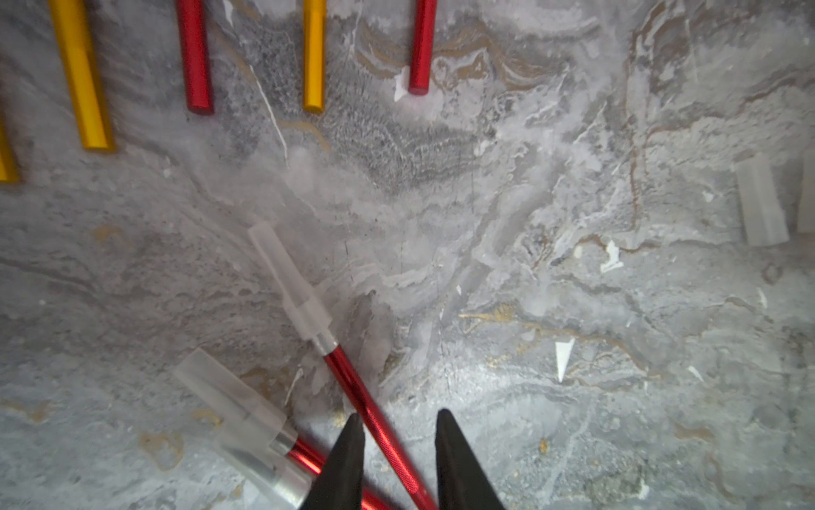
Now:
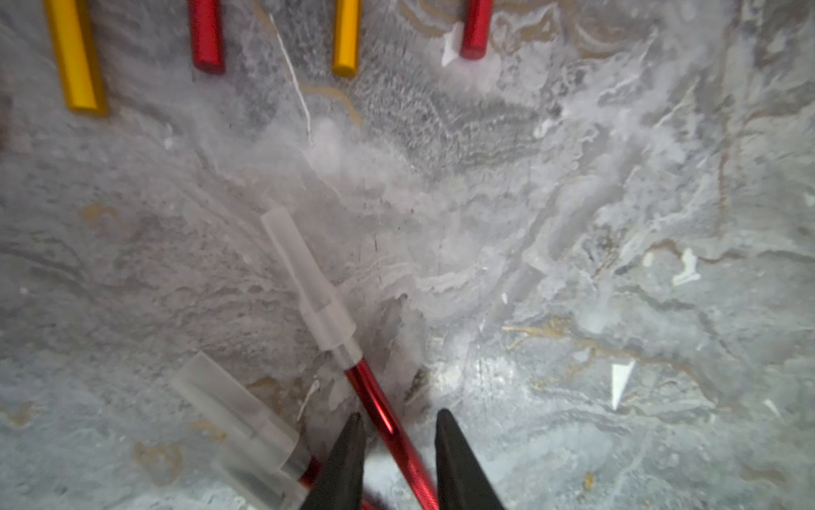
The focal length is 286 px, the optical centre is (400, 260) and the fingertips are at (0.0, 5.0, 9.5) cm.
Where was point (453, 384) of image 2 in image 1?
[419, 366]
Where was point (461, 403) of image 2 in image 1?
[427, 382]
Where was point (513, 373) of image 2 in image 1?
[471, 354]
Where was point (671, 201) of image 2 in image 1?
[593, 202]
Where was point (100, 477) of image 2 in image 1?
[110, 465]
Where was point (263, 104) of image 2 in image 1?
[247, 137]
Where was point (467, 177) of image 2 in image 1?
[421, 190]
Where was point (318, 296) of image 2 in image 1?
[299, 295]
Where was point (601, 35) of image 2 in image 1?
[523, 71]
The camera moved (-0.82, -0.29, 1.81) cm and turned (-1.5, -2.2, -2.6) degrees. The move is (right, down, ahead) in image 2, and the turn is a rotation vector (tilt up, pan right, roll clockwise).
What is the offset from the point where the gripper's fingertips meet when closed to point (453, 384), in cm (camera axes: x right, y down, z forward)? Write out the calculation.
Same point in image 1: (419, 366)
Lens distortion: small
Corrected for the turn = (419, 366) rotated by (1.5, 2.2, 2.6) degrees = (425, 359)
Disparity in x = 425 - 453 = -28 px
Pixels from centre = 425 - 400 = 25 px
Depth = (focal length * move right - pixels from centre * move ahead) / disparity = (286 * (-0.82) - 25 * 1.81) / (-28) = (-234.52 - 45.25) / (-28) = -279.77 / (-28) = 10.0 cm
Right of the camera ≈ 1.9 cm
Down from the camera ≈ 4.0 cm
Offset = (right, down, depth) - fingertips = (1.9, 4.0, 10.0) - (0.0, 5.0, 9.5) = (1.9, -1.0, 0.5) cm
If I closed now, would that point be between the fingertips? maybe
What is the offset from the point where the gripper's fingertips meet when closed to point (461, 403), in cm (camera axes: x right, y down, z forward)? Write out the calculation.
Same point in image 1: (427, 382)
Lens distortion: small
Corrected for the turn = (427, 382) rotated by (1.5, 2.2, 2.6) degrees = (432, 375)
Disparity in x = 432 - 461 = -29 px
Pixels from centre = 432 - 400 = 32 px
Depth = (focal length * move right - pixels from centre * move ahead) / disparity = (286 * (-0.82) - 32 * 1.81) / (-29) = (-234.52 - 57.92) / (-29) = -292.44 / (-29) = 10.1 cm
Right of the camera ≈ 2.2 cm
Down from the camera ≈ 4.7 cm
Offset = (right, down, depth) - fingertips = (2.2, 4.7, 10.1) - (0.0, 5.0, 9.5) = (2.2, -0.3, 0.6) cm
If I closed now, would that point be between the fingertips? maybe
